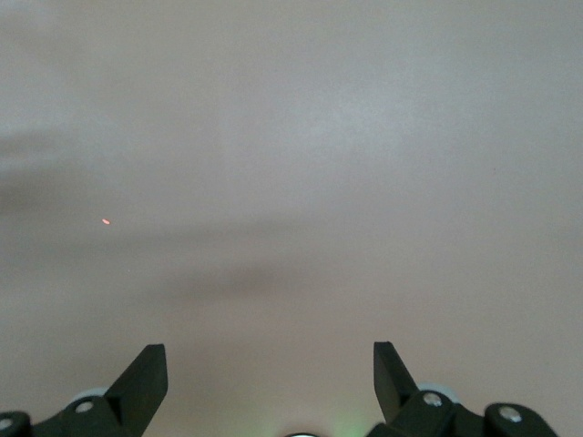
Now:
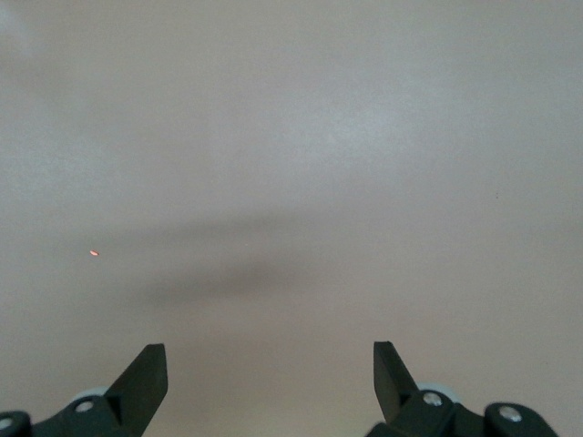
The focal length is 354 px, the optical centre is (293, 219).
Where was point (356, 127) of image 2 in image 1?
[360, 104]
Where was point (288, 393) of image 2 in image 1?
[288, 362]
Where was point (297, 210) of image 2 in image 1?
[301, 184]
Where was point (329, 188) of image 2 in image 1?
[332, 163]
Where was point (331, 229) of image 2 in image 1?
[333, 204]
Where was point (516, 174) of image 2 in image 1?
[513, 154]
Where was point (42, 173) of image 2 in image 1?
[56, 143]
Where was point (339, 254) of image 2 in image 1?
[340, 228]
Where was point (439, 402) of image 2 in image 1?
on the gripper
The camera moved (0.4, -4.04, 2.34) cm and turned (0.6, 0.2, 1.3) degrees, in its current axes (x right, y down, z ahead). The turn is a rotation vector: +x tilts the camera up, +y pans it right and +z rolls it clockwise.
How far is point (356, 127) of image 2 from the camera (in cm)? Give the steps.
Match in image 1: (360, 104)
Lens distortion: small
Without the rotation = (360, 104) rotated by (-0.6, -0.2, -1.3) degrees = (356, 107)
Parallax in y = 107 - 127 = -20 px
Pixels from centre = 107 - 219 = -112 px
Depth = (focal length · move down - pixels from centre · move ahead) / parallax = (354 · (-4.04) - (-112) · 2.34) / (-20) = (-1430.16 - (-262.08)) / (-20) = -1168.08 / (-20) = 58.4 cm
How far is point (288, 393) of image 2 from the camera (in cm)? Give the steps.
Match in image 1: (288, 362)
Lens distortion: small
Without the rotation = (288, 362) rotated by (-0.6, -0.2, -1.3) degrees = (290, 366)
Parallax in y = 366 - 393 = -27 px
Pixels from centre = 366 - 219 = 147 px
Depth = (focal length · move down - pixels from centre · move ahead) / parallax = (354 · (-4.04) - 147 · 2.34) / (-27) = (-1430.16 - 343.98) / (-27) = -1774.14 / (-27) = 65.7 cm
